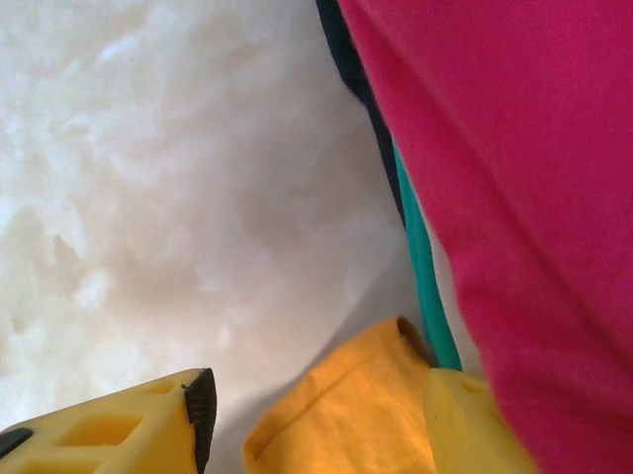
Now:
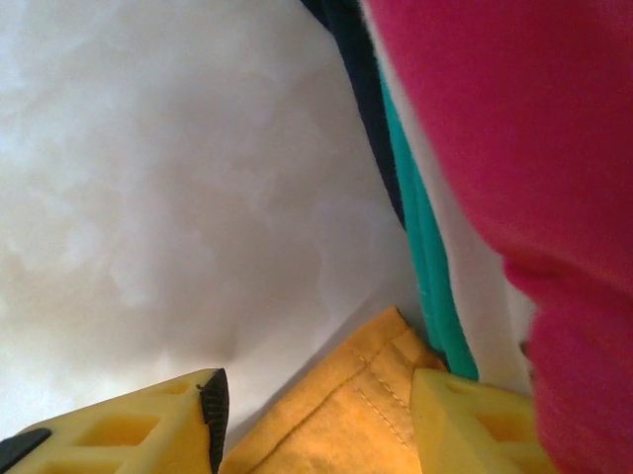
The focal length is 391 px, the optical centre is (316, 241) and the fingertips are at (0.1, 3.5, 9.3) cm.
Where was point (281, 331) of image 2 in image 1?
[314, 314]
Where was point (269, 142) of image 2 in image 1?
[317, 177]
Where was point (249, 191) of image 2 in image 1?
[299, 210]
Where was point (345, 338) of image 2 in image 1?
[360, 330]
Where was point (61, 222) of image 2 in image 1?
[165, 226]
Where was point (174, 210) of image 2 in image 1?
[245, 222]
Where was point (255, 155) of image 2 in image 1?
[306, 186]
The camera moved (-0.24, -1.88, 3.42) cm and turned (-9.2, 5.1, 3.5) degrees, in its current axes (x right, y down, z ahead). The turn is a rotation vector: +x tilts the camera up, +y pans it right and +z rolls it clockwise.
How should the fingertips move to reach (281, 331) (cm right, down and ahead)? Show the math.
Match in image 1: (314, 314)
Lens distortion: small
Corrected for the turn = (314, 314) rotated by (9.2, -5.1, -3.5) degrees = (282, 252)
Shift in y = 252 - 331 = -79 px
Pixels from centre = 252 - 241 = 11 px
Depth = (focal length * move down - pixels from centre * move ahead) / shift = (391 * (-1.88) - 11 * 3.42) / (-79) = (-735.08 - 37.62) / (-79) = -772.7 / (-79) = 9.8 cm
Right of the camera = (x - centre x) * depth / focal length = (281 - 316) * 9.8 / 391 = -0.9 cm
Down from the camera = (y - centre y) * depth / focal length = (331 - 241) * 9.8 / 391 = 2.3 cm
From the fingertips = (right, down, depth) - fingertips = (-0.9, 2.3, 9.8) - (0.1, 3.5, 9.3) = (-1.0, -1.2, 0.5) cm
If I closed now, would that point be between the fingertips? maybe
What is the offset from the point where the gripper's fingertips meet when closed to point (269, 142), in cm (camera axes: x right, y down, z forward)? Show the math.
Match in image 1: (317, 177)
Lens distortion: small
Corrected for the turn = (317, 177) rotated by (9.2, -5.1, -3.5) degrees = (275, 111)
Shift in y = 111 - 142 = -31 px
Pixels from centre = 111 - 241 = -130 px
Depth = (focal length * move down - pixels from centre * move ahead) / shift = (391 * (-1.88) - (-130) * 3.42) / (-31) = (-735.08 - (-444.6)) / (-31) = -290.48 / (-31) = 9.4 cm
Right of the camera = (x - centre x) * depth / focal length = (269 - 316) * 9.4 / 391 = -1.1 cm
Down from the camera = (y - centre y) * depth / focal length = (142 - 241) * 9.4 / 391 = -2.4 cm
From the fingertips = (right, down, depth) - fingertips = (-1.1, -2.4, 9.4) - (0.1, 3.5, 9.3) = (-1.2, -5.9, 0.1) cm
If I closed now, would that point be between the fingertips? no
